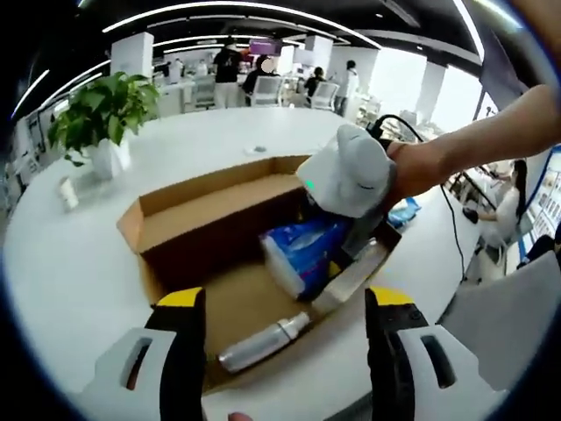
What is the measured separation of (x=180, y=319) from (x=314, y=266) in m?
0.171

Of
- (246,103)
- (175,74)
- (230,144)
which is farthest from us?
(175,74)

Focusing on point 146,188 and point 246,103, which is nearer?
point 146,188

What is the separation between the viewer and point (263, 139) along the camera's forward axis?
1.947 feet

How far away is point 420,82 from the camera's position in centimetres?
297.3

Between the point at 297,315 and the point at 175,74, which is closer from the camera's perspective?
the point at 297,315

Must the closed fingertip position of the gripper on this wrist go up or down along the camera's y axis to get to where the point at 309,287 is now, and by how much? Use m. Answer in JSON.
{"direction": "down", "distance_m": 0.043}

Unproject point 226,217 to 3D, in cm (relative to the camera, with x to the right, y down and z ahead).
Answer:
(-7.0, 0.9, 20.9)

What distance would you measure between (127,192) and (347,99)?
13.557ft

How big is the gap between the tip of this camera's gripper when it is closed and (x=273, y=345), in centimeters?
10.1

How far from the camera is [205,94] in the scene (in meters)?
2.379

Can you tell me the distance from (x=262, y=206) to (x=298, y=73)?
166.43 inches

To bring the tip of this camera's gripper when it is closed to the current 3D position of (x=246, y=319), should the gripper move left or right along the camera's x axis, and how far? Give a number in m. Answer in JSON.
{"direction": "left", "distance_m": 0.047}

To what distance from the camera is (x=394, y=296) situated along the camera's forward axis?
0.088 m

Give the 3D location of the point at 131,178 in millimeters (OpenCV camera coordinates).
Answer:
(-423, -85, 367)

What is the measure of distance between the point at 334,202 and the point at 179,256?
7.18 inches

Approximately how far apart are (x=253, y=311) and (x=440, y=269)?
1.250 ft

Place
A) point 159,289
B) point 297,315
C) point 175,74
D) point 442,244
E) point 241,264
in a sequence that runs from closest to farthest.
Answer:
1. point 159,289
2. point 297,315
3. point 241,264
4. point 442,244
5. point 175,74

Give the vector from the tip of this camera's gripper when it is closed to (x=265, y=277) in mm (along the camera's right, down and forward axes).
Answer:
(-28, 45, 124)

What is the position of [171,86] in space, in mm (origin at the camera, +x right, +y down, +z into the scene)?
(-1956, -2088, 2164)

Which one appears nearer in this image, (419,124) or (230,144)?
(230,144)

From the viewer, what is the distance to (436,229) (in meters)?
0.377

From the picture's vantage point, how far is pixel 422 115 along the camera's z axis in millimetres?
3289

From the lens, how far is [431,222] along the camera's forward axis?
1.298 feet

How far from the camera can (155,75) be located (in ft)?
9.830

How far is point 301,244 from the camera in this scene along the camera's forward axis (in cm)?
22.9

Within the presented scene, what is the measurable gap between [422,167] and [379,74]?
19.283ft
